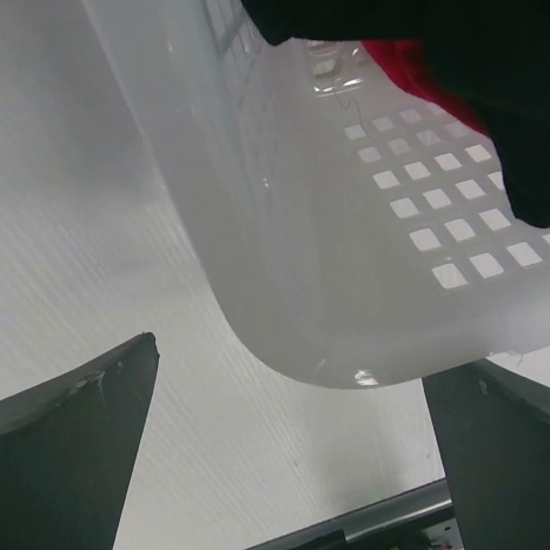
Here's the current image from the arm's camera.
Distance from the claw tips to the basket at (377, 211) is estimated at fifty-three millimetres.
